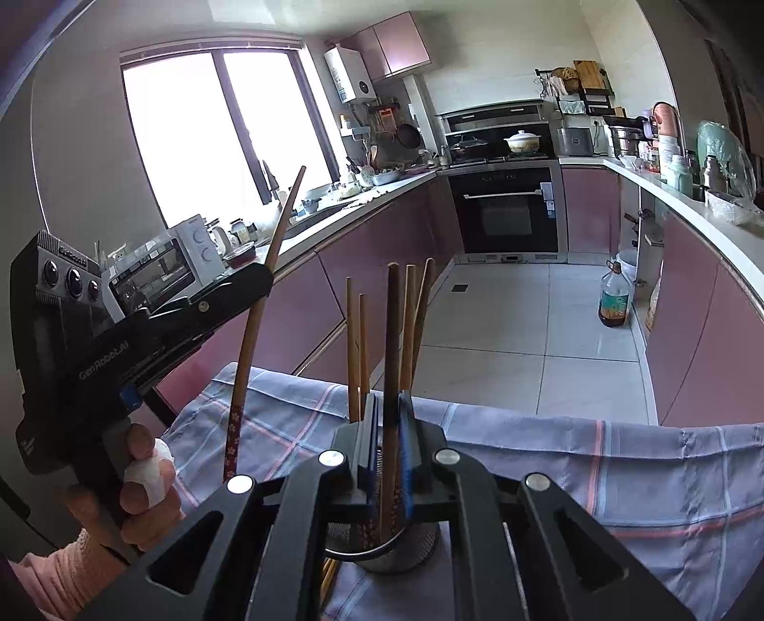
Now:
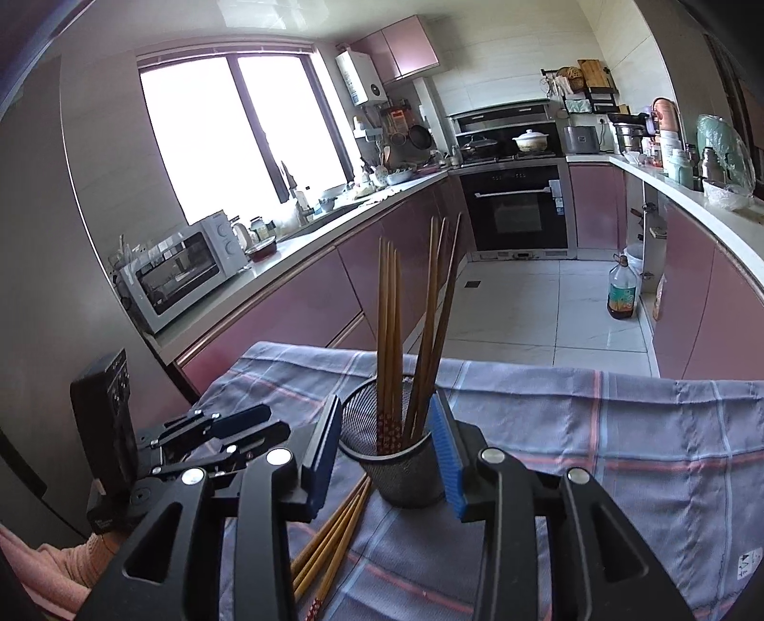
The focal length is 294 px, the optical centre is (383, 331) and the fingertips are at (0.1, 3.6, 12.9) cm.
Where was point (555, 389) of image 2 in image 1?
[551, 445]
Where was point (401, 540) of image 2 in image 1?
[374, 609]
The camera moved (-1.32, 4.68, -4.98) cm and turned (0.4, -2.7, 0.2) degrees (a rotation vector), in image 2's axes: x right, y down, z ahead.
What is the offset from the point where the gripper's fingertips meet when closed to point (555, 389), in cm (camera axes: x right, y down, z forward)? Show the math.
Same point in image 1: (551, 445)
Lens distortion: too large to triangulate
Depth ~ 27.4 cm
Right of the camera ~ 18.5 cm
Down from the camera ~ 6.3 cm
Offset = (right, down, depth) - fingertips = (18.5, 6.3, 27.4) - (0.1, 3.6, 12.9) = (18.4, 2.7, 14.5) cm
Between the fingers? no
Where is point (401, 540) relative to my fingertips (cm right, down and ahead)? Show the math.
Same point in image 1: (374, 609)
Lens distortion: too large to triangulate
Depth ~ 20.9 cm
Right of the camera ~ 1.5 cm
Down from the camera ~ 18.4 cm
Offset = (right, down, depth) - fingertips = (1.5, 18.4, 20.9) - (0.1, 3.6, 12.9) = (1.4, 14.8, 8.0) cm
Between the fingers? no
